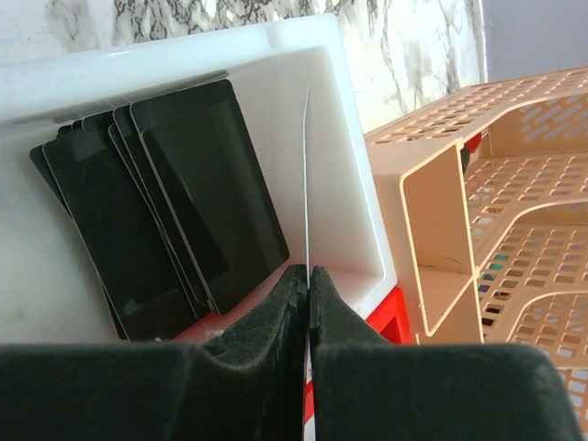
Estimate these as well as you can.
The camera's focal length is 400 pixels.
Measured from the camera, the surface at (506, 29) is 0.450 m away.
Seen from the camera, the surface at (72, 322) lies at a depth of 0.161 m.
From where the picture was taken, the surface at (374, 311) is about 0.172 m away.
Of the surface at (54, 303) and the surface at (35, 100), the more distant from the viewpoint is the surface at (54, 303).
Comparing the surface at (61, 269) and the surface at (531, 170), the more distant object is the surface at (531, 170).
